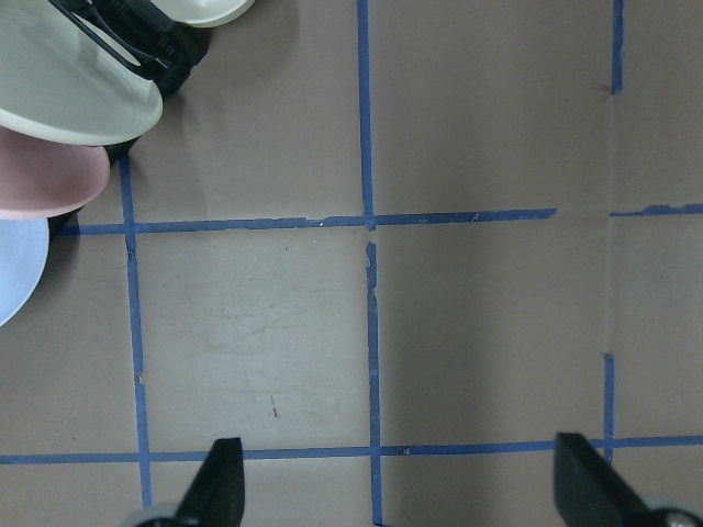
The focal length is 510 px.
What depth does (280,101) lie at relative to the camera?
497 millimetres

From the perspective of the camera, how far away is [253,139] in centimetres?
50.0

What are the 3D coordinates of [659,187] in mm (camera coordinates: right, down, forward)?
(301, -77, 501)

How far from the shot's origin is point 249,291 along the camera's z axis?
1.689ft

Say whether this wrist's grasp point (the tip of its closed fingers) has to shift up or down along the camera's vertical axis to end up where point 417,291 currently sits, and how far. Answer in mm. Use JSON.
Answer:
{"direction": "up", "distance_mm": 31}

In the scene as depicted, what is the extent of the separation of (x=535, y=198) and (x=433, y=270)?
12.3 centimetres

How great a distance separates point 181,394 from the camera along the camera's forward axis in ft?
1.724

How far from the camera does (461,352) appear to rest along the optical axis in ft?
1.708

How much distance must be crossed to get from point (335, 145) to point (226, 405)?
0.288m

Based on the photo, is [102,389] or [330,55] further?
[102,389]

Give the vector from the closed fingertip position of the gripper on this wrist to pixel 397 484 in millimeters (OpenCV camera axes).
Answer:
(32, 173, 374)

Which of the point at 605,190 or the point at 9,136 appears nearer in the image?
the point at 9,136

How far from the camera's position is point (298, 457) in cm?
53.2

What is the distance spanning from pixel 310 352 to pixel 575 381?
273mm

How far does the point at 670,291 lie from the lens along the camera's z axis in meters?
0.512

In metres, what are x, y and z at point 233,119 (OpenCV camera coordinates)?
(-0.118, -0.143, 0.498)

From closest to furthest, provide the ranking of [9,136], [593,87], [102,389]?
[9,136], [593,87], [102,389]

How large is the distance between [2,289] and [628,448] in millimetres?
643

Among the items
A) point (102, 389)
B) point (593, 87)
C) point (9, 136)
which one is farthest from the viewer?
point (102, 389)

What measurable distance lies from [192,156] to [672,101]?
47.1cm

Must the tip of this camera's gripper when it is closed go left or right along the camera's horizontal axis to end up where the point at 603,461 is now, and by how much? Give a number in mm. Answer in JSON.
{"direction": "right", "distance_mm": 50}

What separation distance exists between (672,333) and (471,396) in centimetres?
21.4

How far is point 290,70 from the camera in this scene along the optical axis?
19.44 inches

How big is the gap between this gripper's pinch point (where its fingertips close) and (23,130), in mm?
338

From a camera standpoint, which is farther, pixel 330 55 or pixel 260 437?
pixel 260 437

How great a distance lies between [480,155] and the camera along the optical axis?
0.500 metres

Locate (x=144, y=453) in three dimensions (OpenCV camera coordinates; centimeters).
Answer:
(-21.9, 19.7, 53.1)
